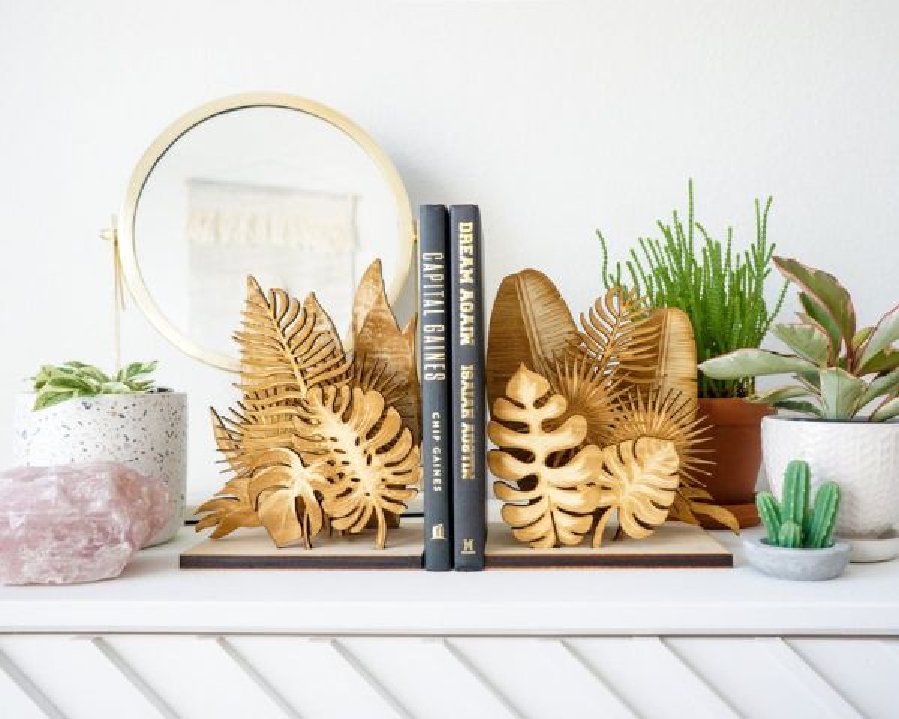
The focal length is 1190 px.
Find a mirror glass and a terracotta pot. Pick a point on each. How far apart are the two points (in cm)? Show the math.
Mirror glass: pixel (262, 220), depth ≈ 99.1 cm
Terracotta pot: pixel (734, 456), depth ≈ 84.4 cm
Difference in the image plane ≈ 40.1 cm
Depth difference = 99.1 - 84.4 = 14.7 cm
Total distance = sqrt(difference in the image plane^2 + depth difference^2) = sqrt(40.1^2 + 14.7^2) = 42.7 cm
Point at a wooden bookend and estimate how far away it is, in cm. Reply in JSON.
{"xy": [319, 420], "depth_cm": 77.1}
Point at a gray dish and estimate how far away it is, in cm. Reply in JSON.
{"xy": [797, 560], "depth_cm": 70.6}
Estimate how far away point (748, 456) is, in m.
0.85
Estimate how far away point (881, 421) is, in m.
0.76
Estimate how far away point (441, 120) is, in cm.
102.6
